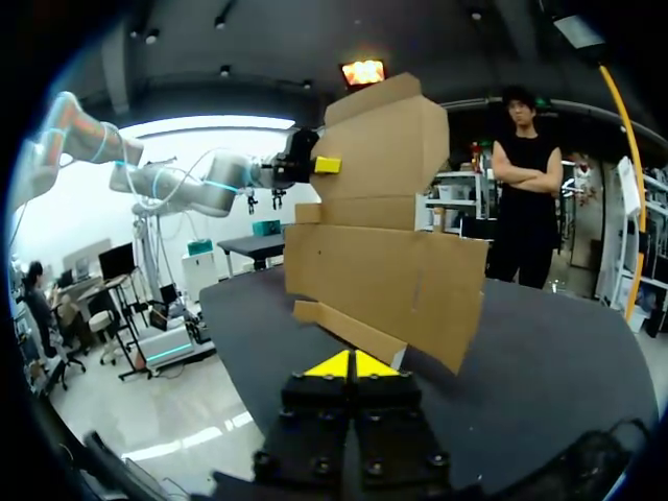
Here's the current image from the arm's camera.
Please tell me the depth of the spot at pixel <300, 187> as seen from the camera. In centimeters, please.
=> 346.8
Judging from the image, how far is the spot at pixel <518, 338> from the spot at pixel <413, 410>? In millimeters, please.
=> 364
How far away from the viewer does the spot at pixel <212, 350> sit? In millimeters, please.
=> 1420
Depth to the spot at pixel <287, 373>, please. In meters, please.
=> 0.276
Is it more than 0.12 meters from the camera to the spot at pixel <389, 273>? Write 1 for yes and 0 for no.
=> 1
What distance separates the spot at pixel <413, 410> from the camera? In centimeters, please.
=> 6.5
